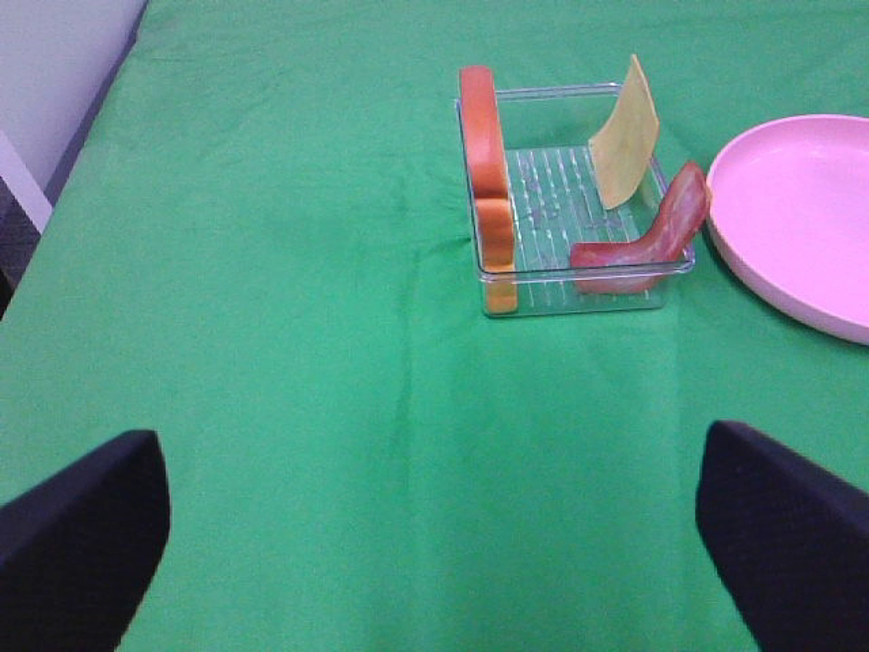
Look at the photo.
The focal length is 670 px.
The horizontal and vertical correction to target the cheese slice seen at <622, 146> is 15 centimeters right and 0 centimeters up.
In the gripper's forward direction, the gap from the tips to the cheese slice seen at <622, 146> measures 40 centimeters.
